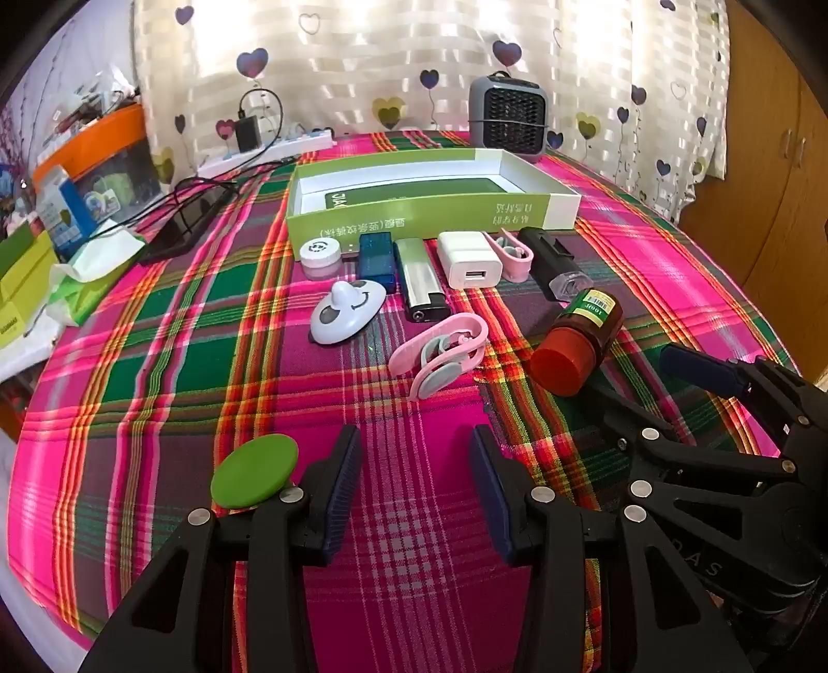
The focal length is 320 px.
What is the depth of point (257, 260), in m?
0.216
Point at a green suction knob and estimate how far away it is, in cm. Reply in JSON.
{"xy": [254, 473], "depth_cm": 8.0}
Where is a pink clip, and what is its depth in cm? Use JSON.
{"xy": [467, 330], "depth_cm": 15.0}
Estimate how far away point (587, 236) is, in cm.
24.2
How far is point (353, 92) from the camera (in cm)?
45.8
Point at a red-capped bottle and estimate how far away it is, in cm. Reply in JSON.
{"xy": [576, 344], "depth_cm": 12.3}
